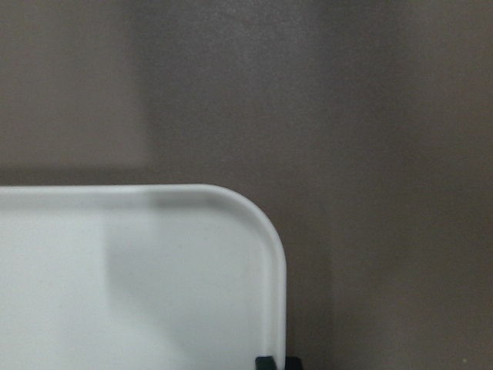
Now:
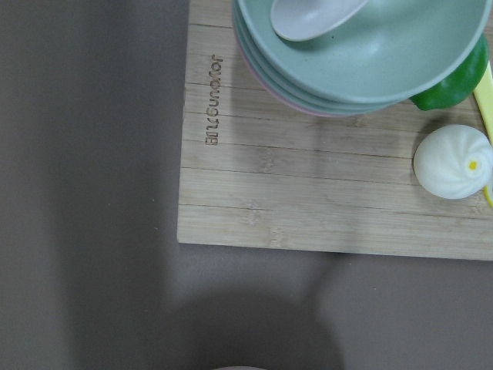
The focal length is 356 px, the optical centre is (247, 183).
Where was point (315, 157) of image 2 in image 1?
out of view
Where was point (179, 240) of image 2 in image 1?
out of view
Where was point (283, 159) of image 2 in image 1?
out of view
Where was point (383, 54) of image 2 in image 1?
out of view
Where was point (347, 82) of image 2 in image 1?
out of view
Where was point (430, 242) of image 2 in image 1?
out of view
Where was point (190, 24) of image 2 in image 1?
out of view
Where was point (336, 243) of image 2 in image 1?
out of view
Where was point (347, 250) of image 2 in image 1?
out of view
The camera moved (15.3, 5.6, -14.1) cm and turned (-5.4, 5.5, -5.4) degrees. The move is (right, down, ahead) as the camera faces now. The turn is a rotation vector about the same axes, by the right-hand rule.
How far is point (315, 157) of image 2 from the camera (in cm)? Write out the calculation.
Match in image 1: out of view, so can't triangulate
Estimated depth: about 29.5 cm
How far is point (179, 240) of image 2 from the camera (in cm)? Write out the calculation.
Match in image 1: out of view, so can't triangulate
Estimated depth: about 29.8 cm
